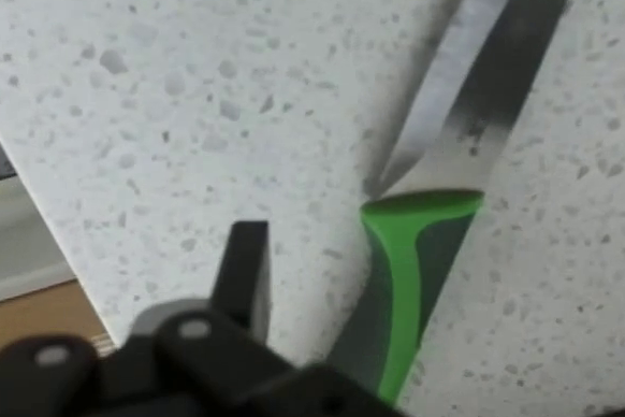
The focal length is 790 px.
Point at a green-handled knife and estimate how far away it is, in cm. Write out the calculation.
Pixel: (478, 80)
Opposite edges: (412, 103), (505, 143)
Size in the image = √((505 - 412)² + (143 - 103)²) = 101 px
Actual size ≈ 2.2 cm
Distance from the camera = focal length · actual size / size in the image = 790 · 2.2 / 101 = 17.2 cm
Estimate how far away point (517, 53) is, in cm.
15.8
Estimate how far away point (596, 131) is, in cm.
17.4
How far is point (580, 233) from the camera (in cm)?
18.6
